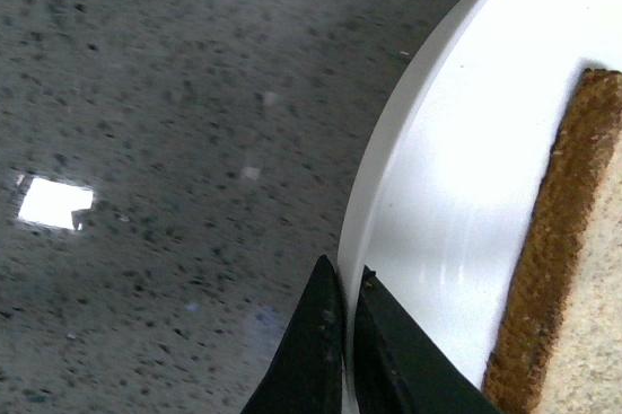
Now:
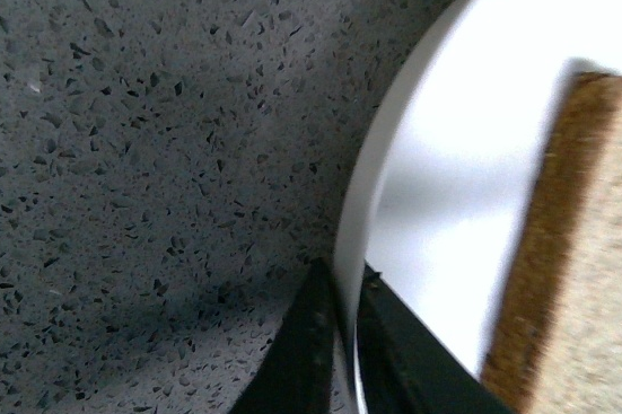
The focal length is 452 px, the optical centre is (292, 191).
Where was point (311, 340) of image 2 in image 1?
on the gripper
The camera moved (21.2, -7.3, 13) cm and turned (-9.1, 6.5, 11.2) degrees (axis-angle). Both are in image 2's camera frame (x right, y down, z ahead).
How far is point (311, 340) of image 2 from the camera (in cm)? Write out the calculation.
Same point in image 1: it moves with the camera, so can't triangulate
Depth by eye ≈ 7.3 cm
